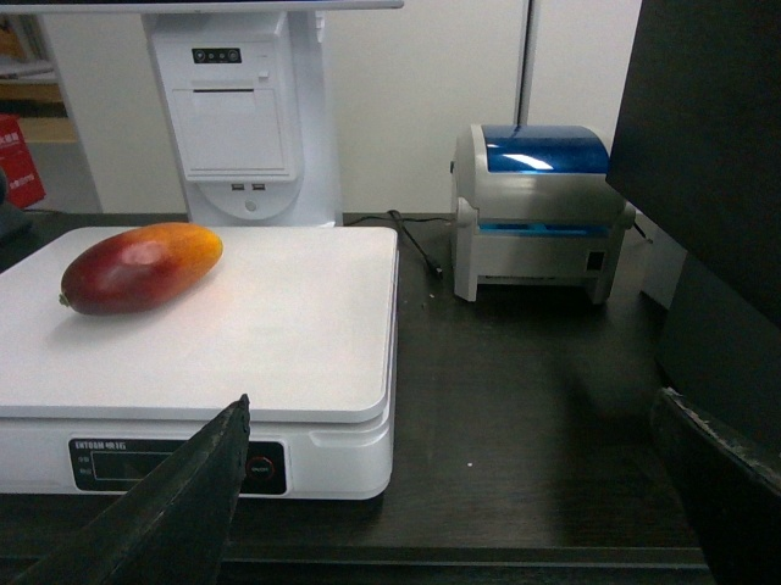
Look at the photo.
the mango at pixel (x=142, y=267)_width: 0.06 m
the grey-and-blue label printer at pixel (x=537, y=209) distance from viewpoint: 0.51 m
